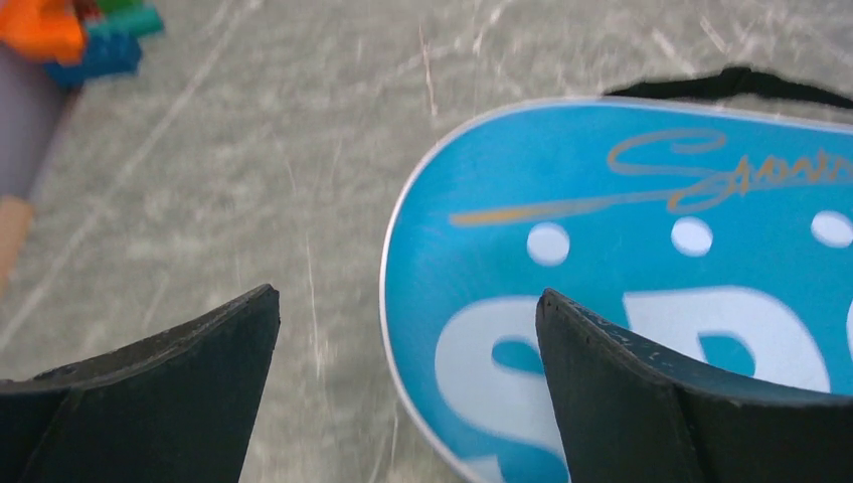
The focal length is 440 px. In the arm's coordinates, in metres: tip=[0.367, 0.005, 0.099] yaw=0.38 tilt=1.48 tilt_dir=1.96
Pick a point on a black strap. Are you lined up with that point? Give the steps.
Black strap: pixel (738, 81)
Spot straight below the gripper: (421, 351)
Error right in the image ≈ 0.223 m
Error up in the image ≈ 0.202 m
Image right, in the arm's axes = (cos(yaw), sin(yaw)) = (cos(0.38), sin(0.38)) = (0.929, 0.371)
Image up, in the arm's axes = (-sin(yaw), cos(yaw)) = (-0.371, 0.929)
Move = error right × image right + error up × image up = 0.223 × (0.929, 0.371) + 0.202 × (-0.371, 0.929) = (0.132, 0.270) m
Target = tip + move = (0.367, 0.005) + (0.132, 0.270) = (0.499, 0.275) m
Distance to move = √(0.132² + 0.270²) = 0.301 m
Lined up (within 0.02 m)? 0.301 ≥ 0.02, so no
